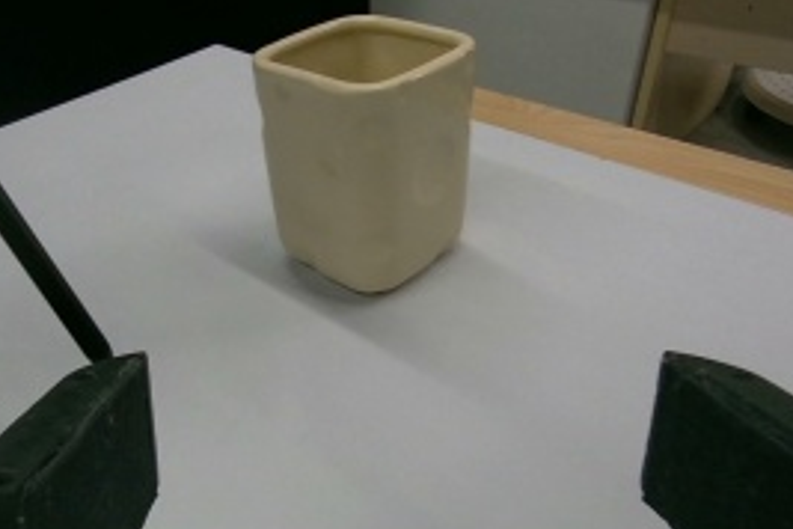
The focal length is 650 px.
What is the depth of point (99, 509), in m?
0.08
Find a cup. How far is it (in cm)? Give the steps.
Position in the image: (372, 200)
Opposite edges: (265, 154), (467, 154)
Size in pixels = 467 − 265 = 202 px
True size ≈ 9.5 cm
Depth = focal length × true size ÷ size in pixels = 650 × 9.5 ÷ 202 = 30.6 cm
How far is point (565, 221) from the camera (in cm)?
36.5
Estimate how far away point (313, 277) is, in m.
0.34
